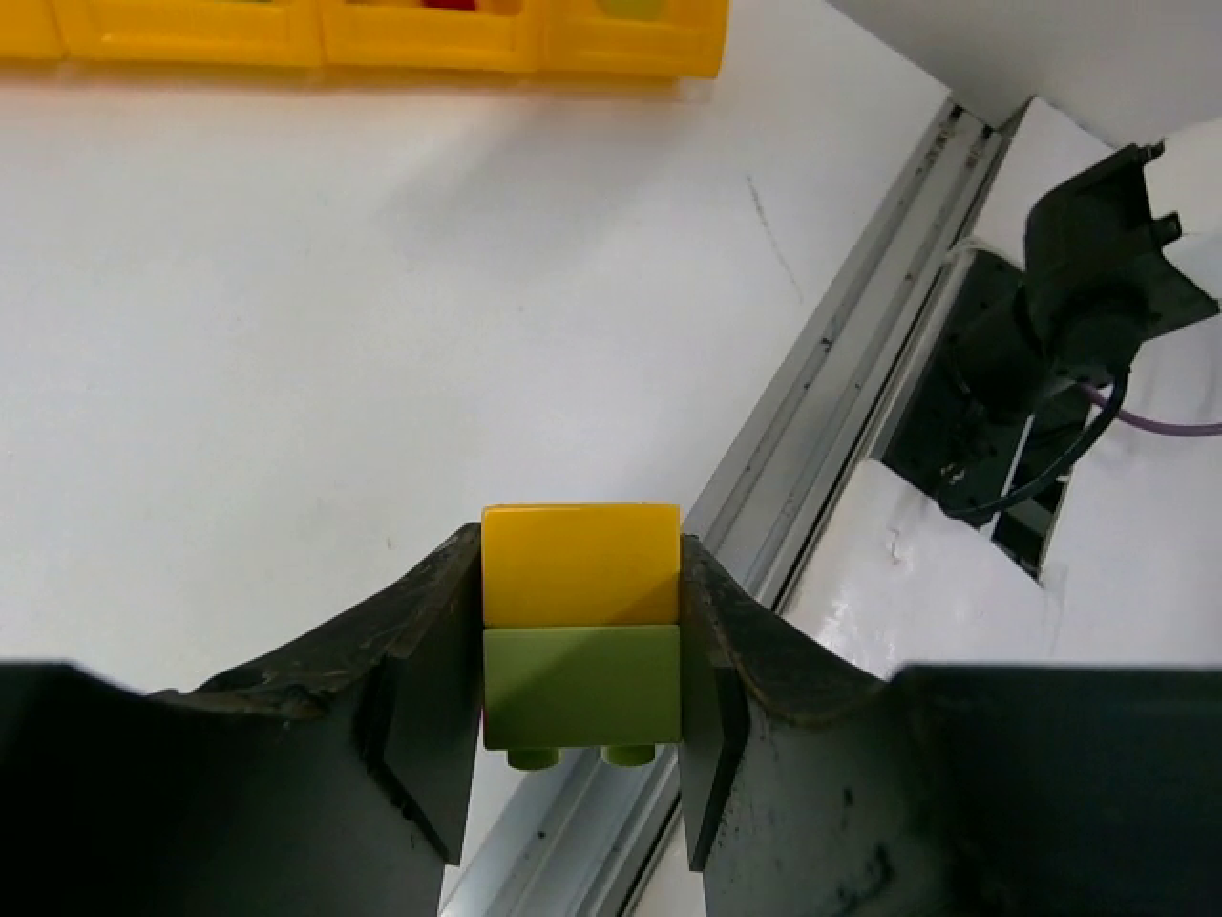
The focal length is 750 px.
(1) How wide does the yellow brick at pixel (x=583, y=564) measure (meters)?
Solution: 0.019 meters
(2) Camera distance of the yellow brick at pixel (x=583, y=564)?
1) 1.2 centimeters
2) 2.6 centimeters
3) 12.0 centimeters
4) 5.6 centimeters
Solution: 3)
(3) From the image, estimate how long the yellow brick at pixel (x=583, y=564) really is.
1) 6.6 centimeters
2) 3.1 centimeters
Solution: 2)
